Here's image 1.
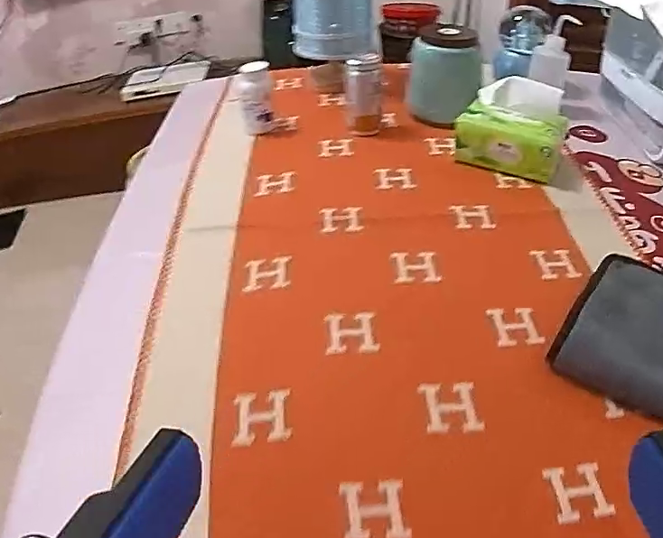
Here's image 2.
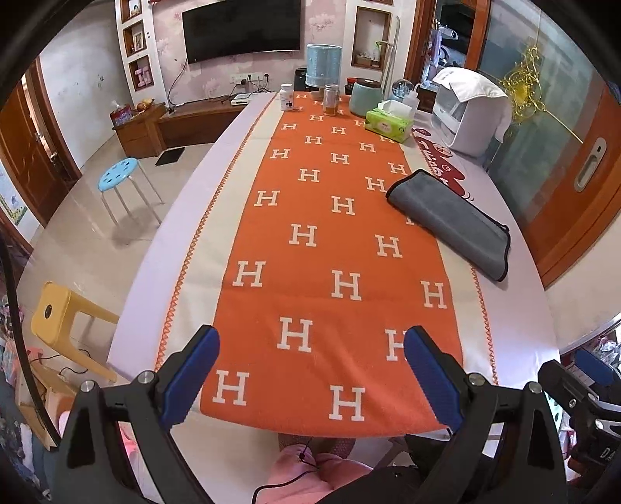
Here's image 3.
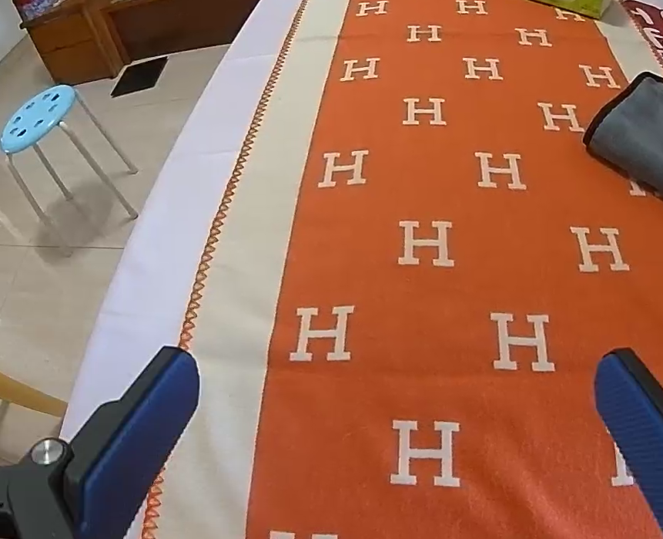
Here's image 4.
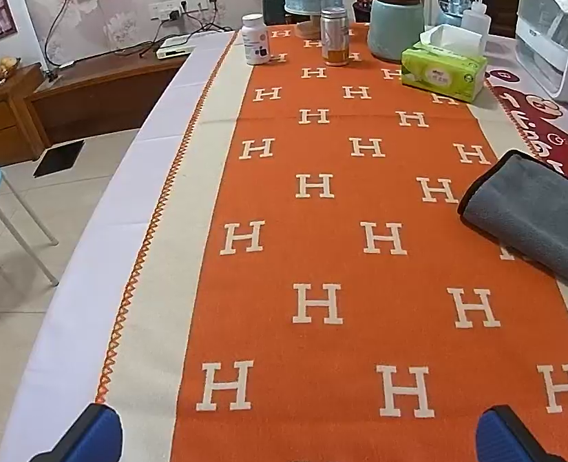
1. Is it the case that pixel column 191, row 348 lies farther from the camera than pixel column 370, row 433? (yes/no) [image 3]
Yes.
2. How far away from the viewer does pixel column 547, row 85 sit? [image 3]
0.474 m.
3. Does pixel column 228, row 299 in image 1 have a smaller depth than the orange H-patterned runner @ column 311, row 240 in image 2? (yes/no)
No.
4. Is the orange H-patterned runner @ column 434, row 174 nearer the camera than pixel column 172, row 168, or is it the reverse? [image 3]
The orange H-patterned runner @ column 434, row 174.
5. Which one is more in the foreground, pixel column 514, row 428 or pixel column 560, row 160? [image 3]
Pixel column 514, row 428.
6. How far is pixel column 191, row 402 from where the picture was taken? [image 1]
0.441 m.
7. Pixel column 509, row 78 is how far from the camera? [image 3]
0.489 m.
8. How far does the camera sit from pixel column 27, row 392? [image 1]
1.395 m.
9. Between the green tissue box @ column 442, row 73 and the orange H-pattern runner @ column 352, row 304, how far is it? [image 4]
0.469 m.
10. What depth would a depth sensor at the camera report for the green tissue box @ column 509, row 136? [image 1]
0.650 m.
